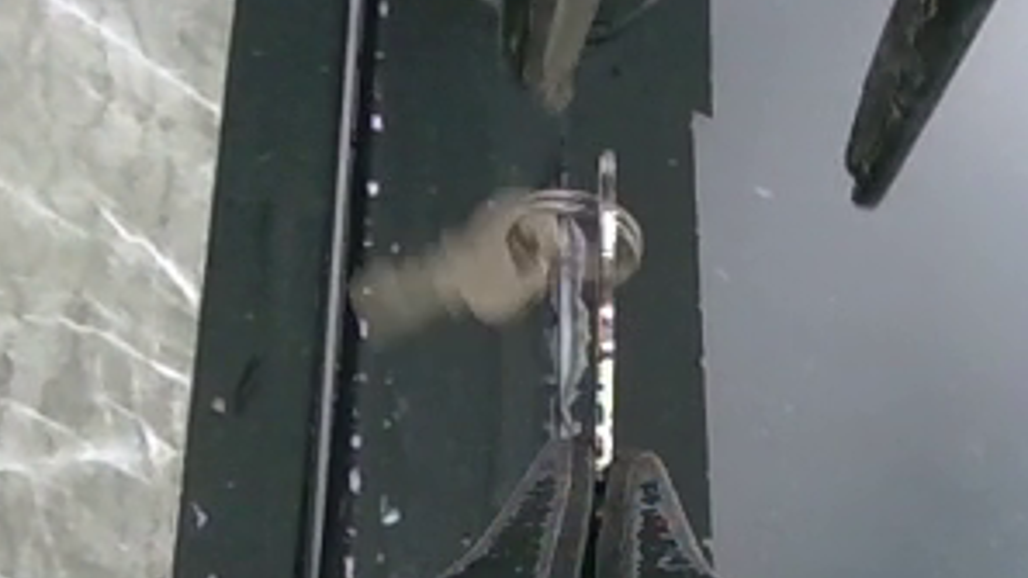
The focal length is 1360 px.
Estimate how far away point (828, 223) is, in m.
0.487
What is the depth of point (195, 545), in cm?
32.2
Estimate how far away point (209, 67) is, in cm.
35.7
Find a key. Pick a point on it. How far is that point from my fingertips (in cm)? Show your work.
Where the fingertips would meet: pixel (609, 481), depth ~ 14.9 cm
Key: pixel (486, 268), depth ~ 39.1 cm
Forward = object depth - fingertip depth = 39.1 - 14.9 = 24.2 cm
Right of the fingertips ~ -4.5 cm
Down from the fingertips ~ -3.3 cm
Total distance = sqrt(forward**2 + right**2 + down**2) = sqrt(24.2**2 + (-4.5)**2 + (-3.3)**2) = 24.8 cm
